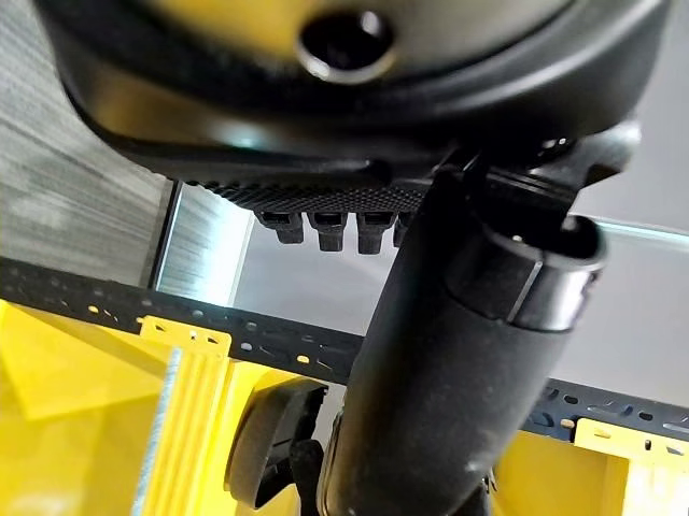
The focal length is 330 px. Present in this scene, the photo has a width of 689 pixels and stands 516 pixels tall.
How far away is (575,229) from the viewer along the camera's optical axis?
2.39 inches

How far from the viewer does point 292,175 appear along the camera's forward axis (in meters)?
0.066

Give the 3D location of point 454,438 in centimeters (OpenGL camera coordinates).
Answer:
(2.2, -3.8, -7.6)

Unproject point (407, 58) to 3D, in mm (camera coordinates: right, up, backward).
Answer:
(7, 31, -47)

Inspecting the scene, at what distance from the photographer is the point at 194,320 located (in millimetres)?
331

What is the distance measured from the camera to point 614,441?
269 mm

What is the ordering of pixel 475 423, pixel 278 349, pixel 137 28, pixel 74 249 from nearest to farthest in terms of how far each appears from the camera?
pixel 137 28 < pixel 475 423 < pixel 278 349 < pixel 74 249

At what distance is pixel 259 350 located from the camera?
12.61 inches

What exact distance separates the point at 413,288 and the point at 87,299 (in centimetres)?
41.4

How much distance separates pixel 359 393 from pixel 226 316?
276 millimetres

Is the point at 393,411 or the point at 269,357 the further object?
the point at 269,357

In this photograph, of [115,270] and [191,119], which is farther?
[115,270]

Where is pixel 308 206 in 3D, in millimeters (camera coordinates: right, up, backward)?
(-14, 18, -91)

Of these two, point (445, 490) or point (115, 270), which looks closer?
point (445, 490)

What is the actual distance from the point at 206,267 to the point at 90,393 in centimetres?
59.0

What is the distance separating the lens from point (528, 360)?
66 millimetres

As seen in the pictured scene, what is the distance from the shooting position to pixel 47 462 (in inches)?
20.39

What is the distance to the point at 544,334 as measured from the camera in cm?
6.3

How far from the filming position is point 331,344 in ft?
1.033

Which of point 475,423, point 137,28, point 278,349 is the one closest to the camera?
point 137,28

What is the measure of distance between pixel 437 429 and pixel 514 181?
0.184 ft

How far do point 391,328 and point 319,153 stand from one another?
4.2 cm

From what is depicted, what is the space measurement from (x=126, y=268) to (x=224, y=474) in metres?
0.729
